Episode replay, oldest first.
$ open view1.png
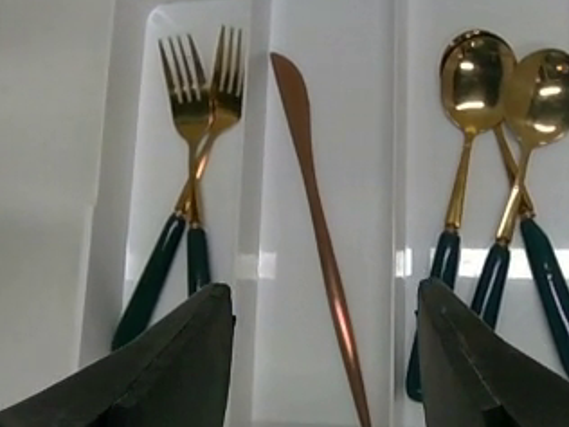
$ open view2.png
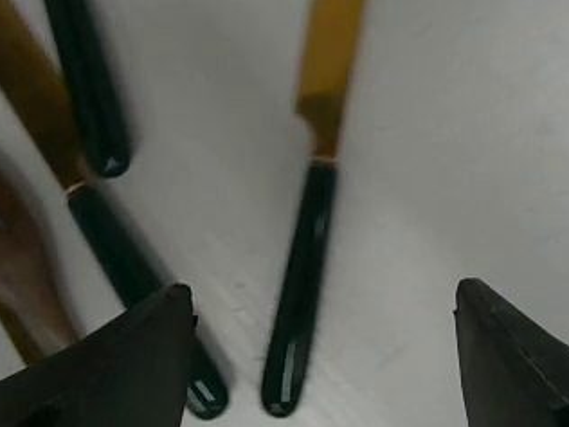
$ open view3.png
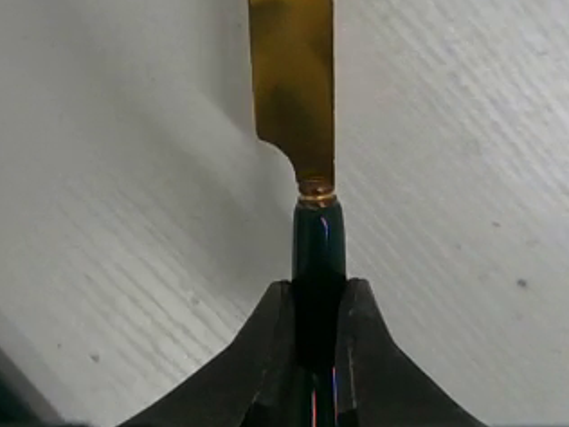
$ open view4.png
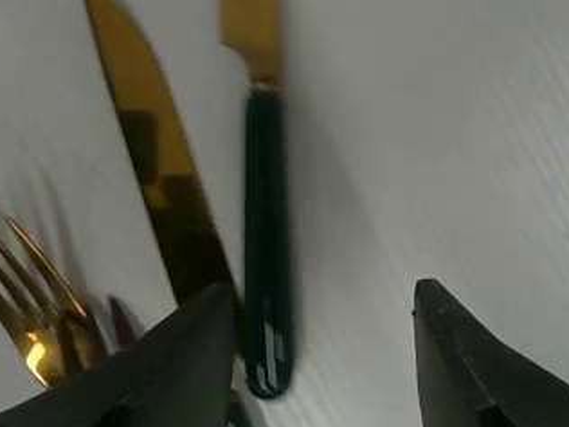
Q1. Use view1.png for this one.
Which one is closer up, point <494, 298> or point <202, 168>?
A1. The nearer one is point <494, 298>.

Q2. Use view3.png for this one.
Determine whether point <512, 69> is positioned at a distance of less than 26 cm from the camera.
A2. Yes.

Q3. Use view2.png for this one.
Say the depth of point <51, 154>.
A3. Depth: 22 cm.

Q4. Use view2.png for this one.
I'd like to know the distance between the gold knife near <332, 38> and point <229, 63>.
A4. They're about 3 cm apart.

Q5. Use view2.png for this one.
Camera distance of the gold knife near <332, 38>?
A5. Its depth is about 21 cm.

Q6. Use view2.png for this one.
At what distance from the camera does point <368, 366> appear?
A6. The depth is 23 cm.

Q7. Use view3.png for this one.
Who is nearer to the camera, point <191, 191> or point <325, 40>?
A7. That would be point <325, 40>.

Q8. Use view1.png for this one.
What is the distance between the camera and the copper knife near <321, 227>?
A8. About 38 cm from the camera.

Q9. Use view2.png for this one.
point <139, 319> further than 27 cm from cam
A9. No.

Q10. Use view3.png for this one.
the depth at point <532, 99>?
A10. 16 cm from the camera.

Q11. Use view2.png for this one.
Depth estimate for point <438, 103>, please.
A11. 21 cm or so.

